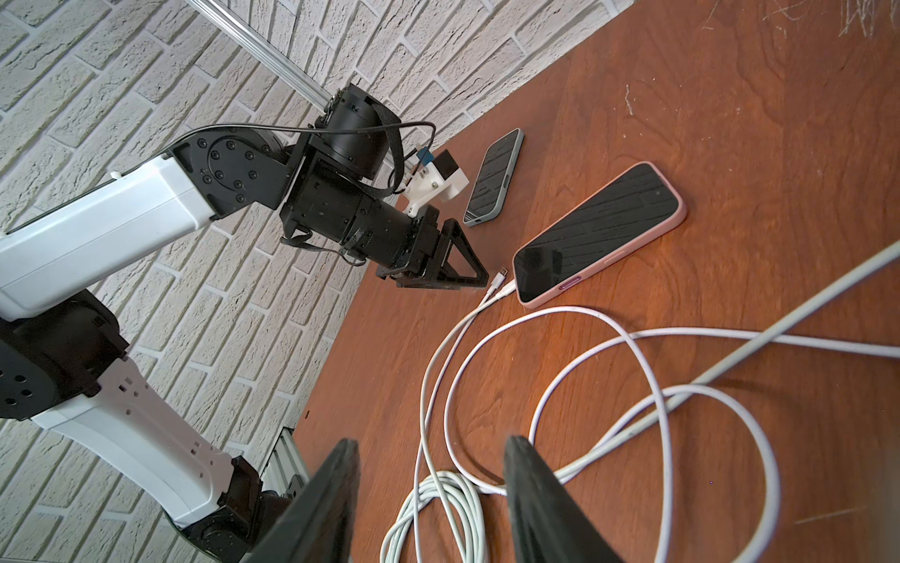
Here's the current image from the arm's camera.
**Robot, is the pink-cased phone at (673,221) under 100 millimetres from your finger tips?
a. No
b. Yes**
a. No

